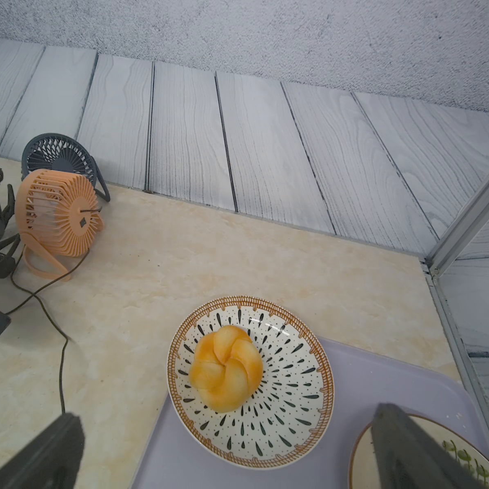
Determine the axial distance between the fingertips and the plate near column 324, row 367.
18.6cm

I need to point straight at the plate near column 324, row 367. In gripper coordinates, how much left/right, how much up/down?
Right by 13.2cm, down by 17.3cm

